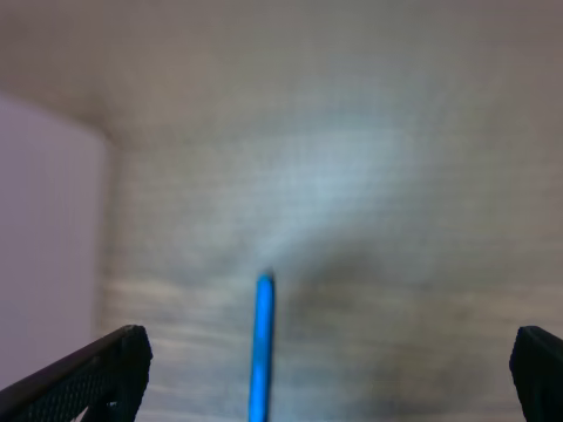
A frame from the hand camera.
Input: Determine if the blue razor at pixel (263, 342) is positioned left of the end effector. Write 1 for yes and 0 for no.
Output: 1
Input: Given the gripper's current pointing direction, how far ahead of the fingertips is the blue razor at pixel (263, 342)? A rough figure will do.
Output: 11 cm.
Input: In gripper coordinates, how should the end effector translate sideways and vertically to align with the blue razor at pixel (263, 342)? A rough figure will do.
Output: Left: 4 cm, down: 10 cm.
